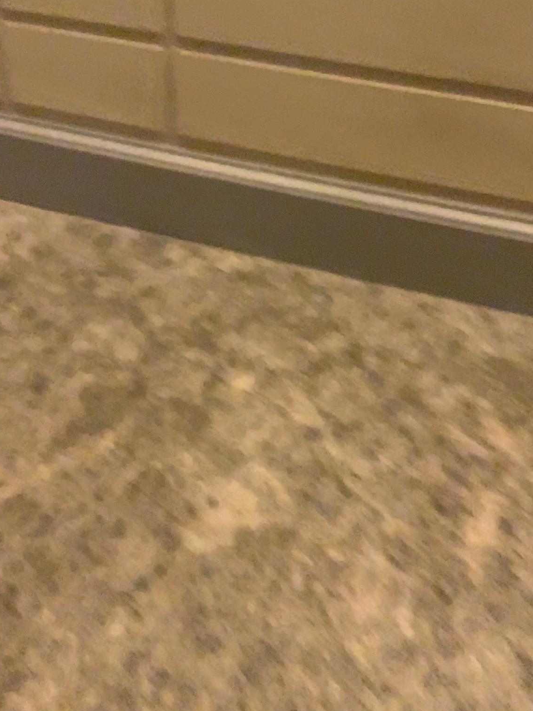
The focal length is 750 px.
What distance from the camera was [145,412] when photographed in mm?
1875

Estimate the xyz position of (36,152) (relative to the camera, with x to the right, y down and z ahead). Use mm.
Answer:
(-790, -696, 2560)

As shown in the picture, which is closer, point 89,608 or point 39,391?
point 89,608

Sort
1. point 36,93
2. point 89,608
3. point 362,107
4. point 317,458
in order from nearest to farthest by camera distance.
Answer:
point 89,608 → point 317,458 → point 362,107 → point 36,93

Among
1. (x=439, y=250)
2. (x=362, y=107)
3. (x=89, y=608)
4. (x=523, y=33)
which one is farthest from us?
(x=439, y=250)

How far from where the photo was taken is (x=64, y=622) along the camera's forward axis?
1413 millimetres

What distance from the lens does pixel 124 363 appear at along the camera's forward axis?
6.61 feet

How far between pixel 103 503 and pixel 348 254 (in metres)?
1.18

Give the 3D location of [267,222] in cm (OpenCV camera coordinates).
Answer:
(0, -43, 243)

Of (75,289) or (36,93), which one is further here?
(36,93)

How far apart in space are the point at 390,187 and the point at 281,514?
1126mm

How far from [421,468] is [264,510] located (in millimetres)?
404

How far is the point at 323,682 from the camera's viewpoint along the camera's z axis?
1.36 meters

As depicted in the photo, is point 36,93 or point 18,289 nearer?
point 18,289

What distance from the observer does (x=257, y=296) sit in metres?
2.31

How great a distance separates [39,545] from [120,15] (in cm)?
157

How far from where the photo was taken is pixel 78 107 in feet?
8.09

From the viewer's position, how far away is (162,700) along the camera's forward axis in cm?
131

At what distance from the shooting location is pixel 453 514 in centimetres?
169

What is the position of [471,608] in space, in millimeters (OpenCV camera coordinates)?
(404, 499, 1494)

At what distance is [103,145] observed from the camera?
248cm

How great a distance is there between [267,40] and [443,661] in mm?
1686

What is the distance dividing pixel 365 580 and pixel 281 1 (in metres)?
1.55
